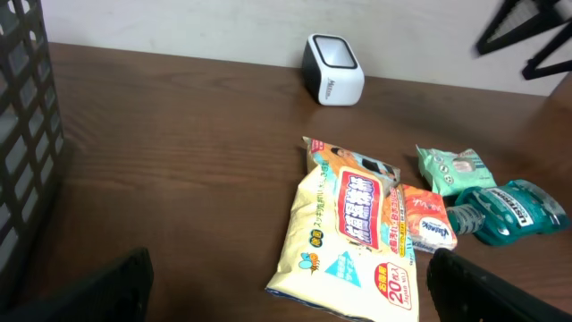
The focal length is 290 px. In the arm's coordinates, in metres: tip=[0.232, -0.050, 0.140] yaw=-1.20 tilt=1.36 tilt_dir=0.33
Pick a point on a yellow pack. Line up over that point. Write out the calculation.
Yellow pack: at (346, 273)
Going straight down, the gripper lands: below the picture
Error right in the picture ≈ 0.075 m
Error up in the picture ≈ 0.074 m
Picture right, in the arm's axes = (cos(yaw), sin(yaw)) = (cos(-1.20), sin(-1.20)) = (0.362, -0.932)
Picture up, in the arm's axes = (-sin(yaw), cos(yaw)) = (0.932, 0.362)
Move = error right * picture right + error up * picture up = 0.075 * (0.362, -0.932) + 0.074 * (0.932, 0.362) = (0.096, -0.043) m
Target = tip + move = (0.232, -0.050) + (0.096, -0.043) = (0.328, -0.093) m
Distance to move = sqrt(0.096^2 + (-0.043)^2) = 0.105 m
Lined up before the move (within 0.02 m)? 0.105 >= 0.02, so no
